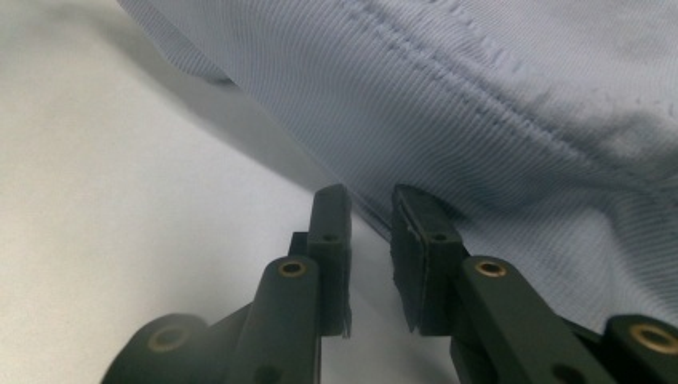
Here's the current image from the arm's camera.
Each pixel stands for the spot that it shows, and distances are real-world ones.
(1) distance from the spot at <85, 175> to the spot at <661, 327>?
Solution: 169 millimetres.
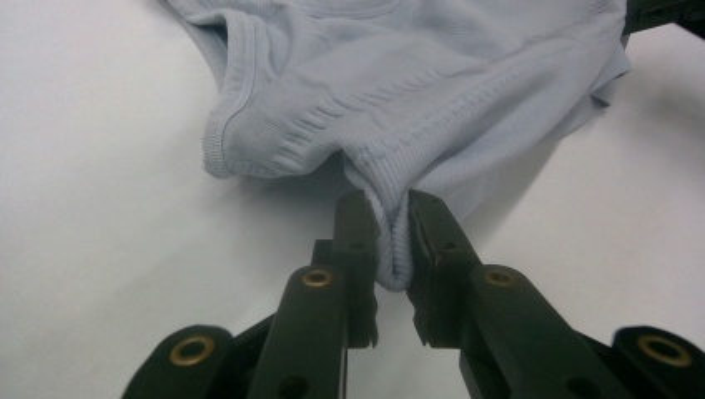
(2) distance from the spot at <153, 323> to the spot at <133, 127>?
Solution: 102 millimetres.
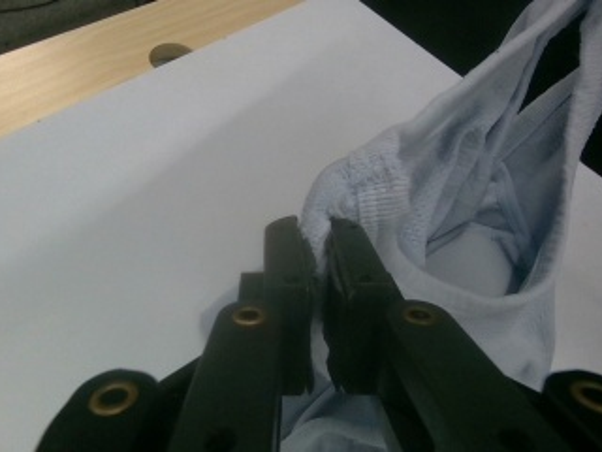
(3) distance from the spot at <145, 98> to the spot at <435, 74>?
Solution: 328 millimetres.
